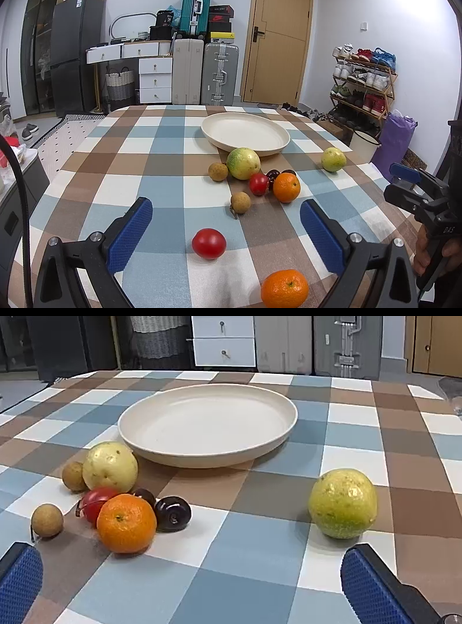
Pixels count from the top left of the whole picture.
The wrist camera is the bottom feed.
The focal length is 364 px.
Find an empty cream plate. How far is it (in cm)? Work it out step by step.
Location: (207, 422)
Endpoints: (117, 426), (294, 426)
Span in the image = 294 - 117 = 177 px
Actual span ~ 20.9 cm
Depth = focal length * actual span / span in the image = 364 * 20.9 / 177 = 43.0 cm
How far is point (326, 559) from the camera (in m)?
0.24
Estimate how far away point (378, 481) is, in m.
0.32
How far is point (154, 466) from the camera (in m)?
0.39
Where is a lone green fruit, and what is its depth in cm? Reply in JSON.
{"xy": [341, 503], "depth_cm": 23.7}
